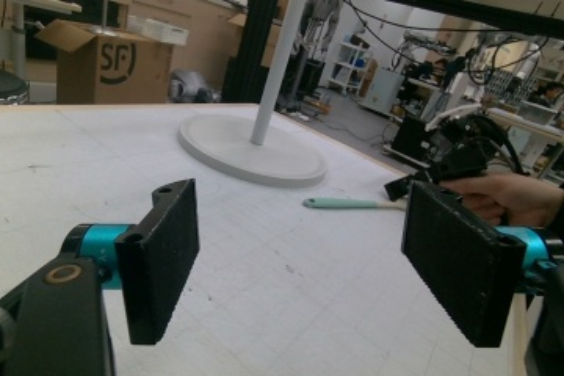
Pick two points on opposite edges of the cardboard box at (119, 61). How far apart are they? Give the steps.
True span ≈ 55.3 cm
Opposite edges: (58, 61), (169, 61)
Apparent span = 169 - 58 = 111 px
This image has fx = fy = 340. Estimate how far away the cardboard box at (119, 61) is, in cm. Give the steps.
Depth = focal length * true span / apparent span = 340 * 55.3 / 111 = 169.4 cm
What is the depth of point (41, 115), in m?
0.382
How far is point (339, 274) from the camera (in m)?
0.279
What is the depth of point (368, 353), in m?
0.215
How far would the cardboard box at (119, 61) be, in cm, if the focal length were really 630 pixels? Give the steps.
Depth = focal length * true span / apparent span = 630 * 55.3 / 111 = 313.9 cm
